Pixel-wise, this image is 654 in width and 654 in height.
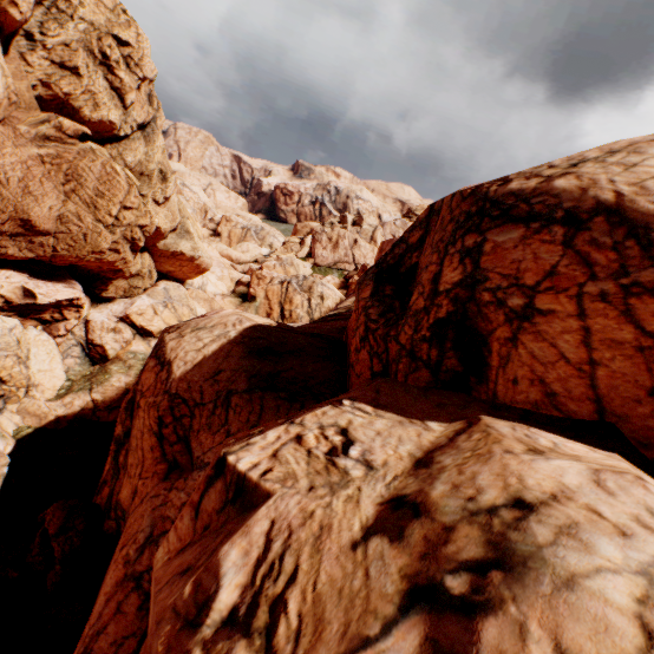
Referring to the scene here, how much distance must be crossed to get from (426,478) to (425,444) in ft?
4.19

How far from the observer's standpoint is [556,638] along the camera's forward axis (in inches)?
128

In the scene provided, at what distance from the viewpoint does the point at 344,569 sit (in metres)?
4.66

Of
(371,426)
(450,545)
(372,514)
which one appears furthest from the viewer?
(371,426)

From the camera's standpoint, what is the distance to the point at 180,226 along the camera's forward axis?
3665cm

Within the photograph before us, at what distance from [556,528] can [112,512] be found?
63.4ft

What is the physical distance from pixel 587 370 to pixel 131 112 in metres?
37.0

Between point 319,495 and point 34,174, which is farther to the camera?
point 34,174

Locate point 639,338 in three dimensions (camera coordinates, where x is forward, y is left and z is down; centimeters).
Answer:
(650, -534, 19)

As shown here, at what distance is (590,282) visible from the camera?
7.18m

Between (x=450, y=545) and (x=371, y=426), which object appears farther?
(x=371, y=426)

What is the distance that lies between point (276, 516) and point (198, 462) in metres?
8.34

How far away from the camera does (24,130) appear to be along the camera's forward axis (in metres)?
24.7

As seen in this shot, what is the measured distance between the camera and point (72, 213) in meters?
26.3

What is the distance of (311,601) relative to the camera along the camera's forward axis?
14.5ft

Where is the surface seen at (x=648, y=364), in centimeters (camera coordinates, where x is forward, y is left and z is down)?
(647, -547, 63)

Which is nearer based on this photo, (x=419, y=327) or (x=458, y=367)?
(x=458, y=367)

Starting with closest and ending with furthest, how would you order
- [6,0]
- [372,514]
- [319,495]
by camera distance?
[372,514] < [319,495] < [6,0]

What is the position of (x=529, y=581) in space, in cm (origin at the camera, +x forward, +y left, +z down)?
(367, -195, 245)

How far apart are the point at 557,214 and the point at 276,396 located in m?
10.1

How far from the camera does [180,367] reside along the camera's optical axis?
15853 millimetres

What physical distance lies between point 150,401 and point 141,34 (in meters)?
30.3

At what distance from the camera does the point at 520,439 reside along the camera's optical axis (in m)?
6.37
